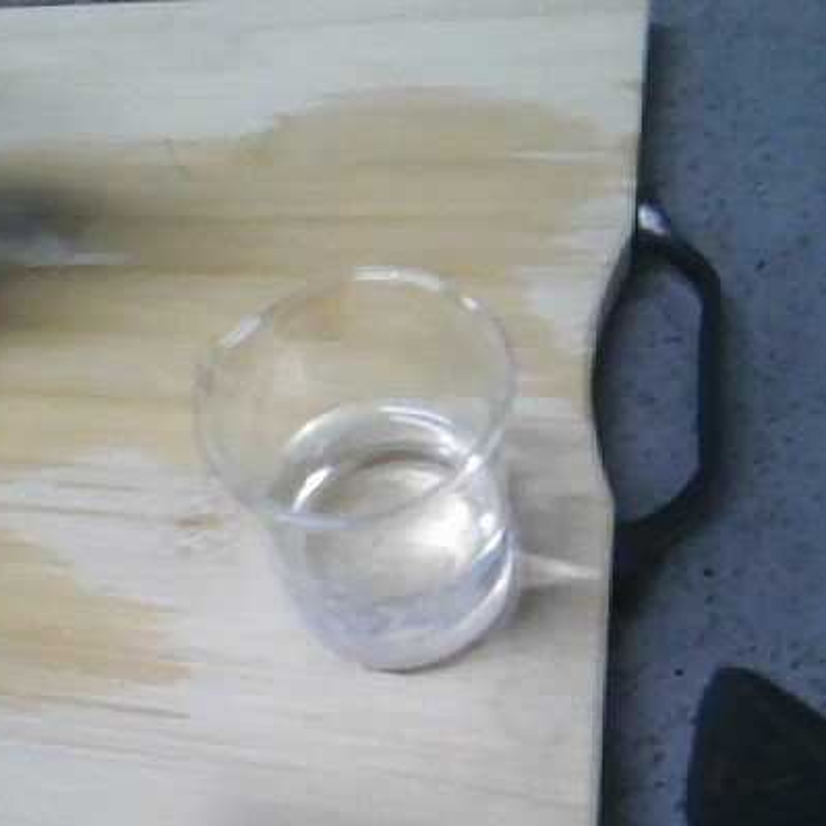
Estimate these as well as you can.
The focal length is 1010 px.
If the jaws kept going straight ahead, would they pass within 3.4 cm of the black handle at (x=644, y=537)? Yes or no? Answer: No
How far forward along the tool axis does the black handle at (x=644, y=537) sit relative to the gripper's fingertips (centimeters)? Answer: 8.6 cm more.
